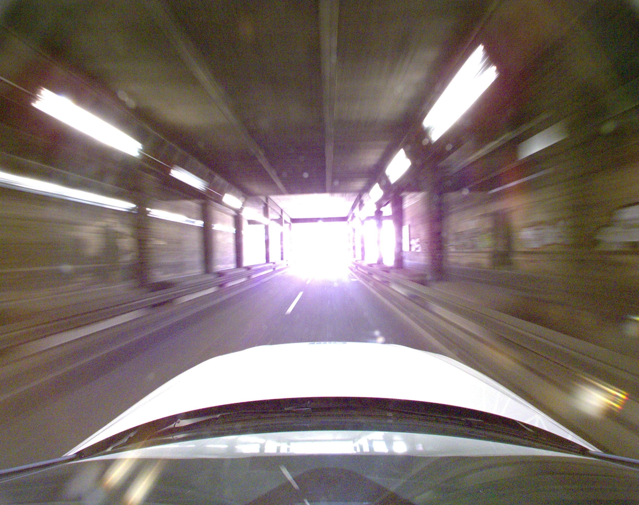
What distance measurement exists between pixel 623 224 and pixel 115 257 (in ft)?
67.1

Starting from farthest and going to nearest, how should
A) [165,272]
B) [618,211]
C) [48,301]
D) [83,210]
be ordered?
1. [165,272]
2. [83,210]
3. [618,211]
4. [48,301]

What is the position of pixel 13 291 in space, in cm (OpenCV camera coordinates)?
(-1065, 138, 820)

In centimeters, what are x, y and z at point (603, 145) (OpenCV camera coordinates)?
(301, -113, 257)

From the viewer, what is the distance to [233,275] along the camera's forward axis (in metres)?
10.9

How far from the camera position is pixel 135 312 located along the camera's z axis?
5.46 metres

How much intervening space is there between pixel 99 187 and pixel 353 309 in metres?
12.3

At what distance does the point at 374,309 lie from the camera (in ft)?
21.3

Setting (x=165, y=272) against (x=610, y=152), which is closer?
(x=610, y=152)

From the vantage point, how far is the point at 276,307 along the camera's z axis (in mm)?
6829

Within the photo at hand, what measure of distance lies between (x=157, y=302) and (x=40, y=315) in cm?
241

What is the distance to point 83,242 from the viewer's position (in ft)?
35.0

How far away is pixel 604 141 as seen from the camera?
2607mm

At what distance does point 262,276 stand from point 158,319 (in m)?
9.34

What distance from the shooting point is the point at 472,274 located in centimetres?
1180

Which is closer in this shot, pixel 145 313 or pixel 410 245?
pixel 145 313

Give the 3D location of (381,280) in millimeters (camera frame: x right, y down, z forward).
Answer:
(2512, 1302, 10553)

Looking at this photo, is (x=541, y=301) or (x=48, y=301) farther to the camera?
(x=541, y=301)

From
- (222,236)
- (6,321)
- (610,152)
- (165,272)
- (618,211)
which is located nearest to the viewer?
(610,152)

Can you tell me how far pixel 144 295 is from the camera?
18.6 feet

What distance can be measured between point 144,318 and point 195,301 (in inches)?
76.3

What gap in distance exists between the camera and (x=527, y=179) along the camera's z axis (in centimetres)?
1064

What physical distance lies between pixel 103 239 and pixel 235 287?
7.37 m
